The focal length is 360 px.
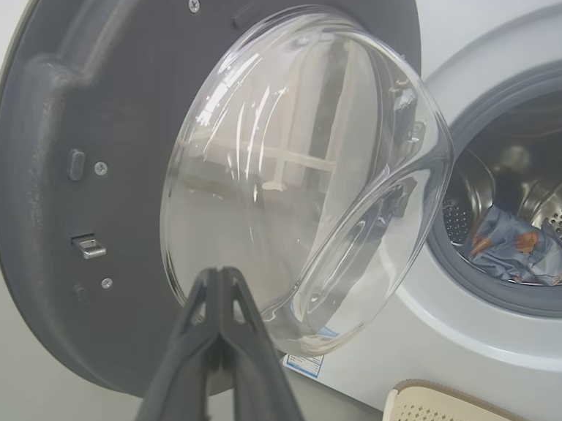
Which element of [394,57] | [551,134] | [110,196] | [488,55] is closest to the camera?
[110,196]

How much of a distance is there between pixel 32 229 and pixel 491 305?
1.988ft

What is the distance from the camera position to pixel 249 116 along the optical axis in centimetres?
23.4

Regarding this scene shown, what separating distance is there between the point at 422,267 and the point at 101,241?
1.655ft

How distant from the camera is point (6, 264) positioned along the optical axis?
171 mm

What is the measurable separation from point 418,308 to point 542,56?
0.373 m

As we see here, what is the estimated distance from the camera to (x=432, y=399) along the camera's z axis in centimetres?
60.0

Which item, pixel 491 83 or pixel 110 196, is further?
pixel 491 83

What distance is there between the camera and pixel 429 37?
0.484m

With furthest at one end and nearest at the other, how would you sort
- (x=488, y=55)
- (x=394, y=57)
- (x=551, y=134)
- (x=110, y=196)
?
(x=551, y=134) > (x=488, y=55) > (x=394, y=57) > (x=110, y=196)

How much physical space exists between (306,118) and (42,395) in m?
0.639

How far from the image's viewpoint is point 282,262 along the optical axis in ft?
0.869

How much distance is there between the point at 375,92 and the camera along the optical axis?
315mm

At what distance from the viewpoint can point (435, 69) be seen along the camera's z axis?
0.490 meters

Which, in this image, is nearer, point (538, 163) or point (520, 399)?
point (520, 399)

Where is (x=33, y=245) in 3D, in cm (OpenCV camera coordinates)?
(-12.7, 1.7, 16.8)

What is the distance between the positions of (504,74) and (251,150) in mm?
403

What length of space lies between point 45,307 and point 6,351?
2.020 feet

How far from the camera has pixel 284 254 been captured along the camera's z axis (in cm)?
26.6

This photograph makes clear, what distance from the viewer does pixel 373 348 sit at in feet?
2.081

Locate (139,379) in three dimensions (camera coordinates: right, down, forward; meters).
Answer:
(-0.109, 0.132, 0.257)

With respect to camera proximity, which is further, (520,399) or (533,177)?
(533,177)

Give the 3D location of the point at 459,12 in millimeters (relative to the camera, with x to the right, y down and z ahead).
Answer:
(211, -236, 468)
